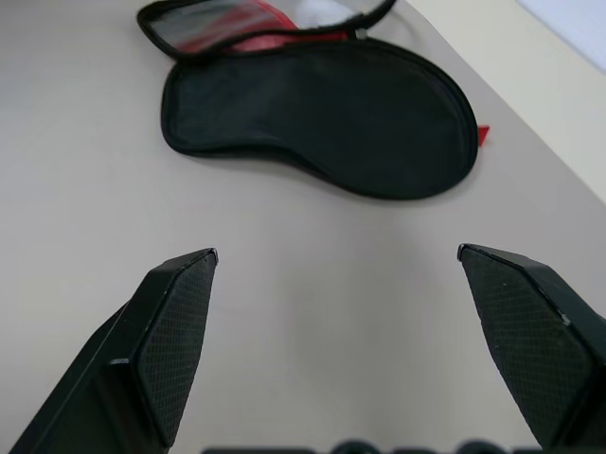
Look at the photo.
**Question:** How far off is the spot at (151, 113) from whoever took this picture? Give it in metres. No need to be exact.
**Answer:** Approximately 0.26 m.

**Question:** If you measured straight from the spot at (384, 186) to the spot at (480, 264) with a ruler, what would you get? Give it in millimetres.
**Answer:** ~156 mm

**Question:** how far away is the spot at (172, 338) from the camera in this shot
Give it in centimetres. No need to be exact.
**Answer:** The camera is 7 cm from the spot at (172, 338).

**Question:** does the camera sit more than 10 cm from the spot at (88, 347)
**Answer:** no

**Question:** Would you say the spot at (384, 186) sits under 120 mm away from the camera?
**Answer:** no

